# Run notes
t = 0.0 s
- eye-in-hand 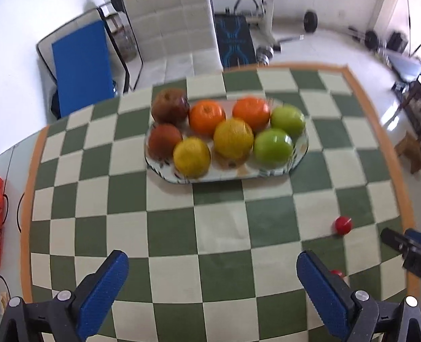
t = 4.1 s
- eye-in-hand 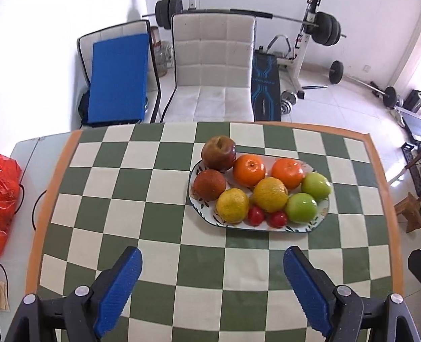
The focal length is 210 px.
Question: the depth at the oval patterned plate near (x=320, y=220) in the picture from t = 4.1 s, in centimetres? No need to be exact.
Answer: The oval patterned plate near (x=320, y=220) in the picture from t = 4.1 s sits about 34 cm away.

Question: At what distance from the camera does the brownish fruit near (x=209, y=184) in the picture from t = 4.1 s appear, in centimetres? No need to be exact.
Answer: 35 cm, roughly.

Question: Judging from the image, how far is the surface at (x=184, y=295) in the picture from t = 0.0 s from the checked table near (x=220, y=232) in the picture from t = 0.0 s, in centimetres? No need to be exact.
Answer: It comes to 11 cm.

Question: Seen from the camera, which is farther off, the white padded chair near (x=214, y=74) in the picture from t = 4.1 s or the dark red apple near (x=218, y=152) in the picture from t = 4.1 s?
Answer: Probably the white padded chair.

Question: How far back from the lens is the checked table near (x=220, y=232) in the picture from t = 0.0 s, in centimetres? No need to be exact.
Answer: Around 30 cm.

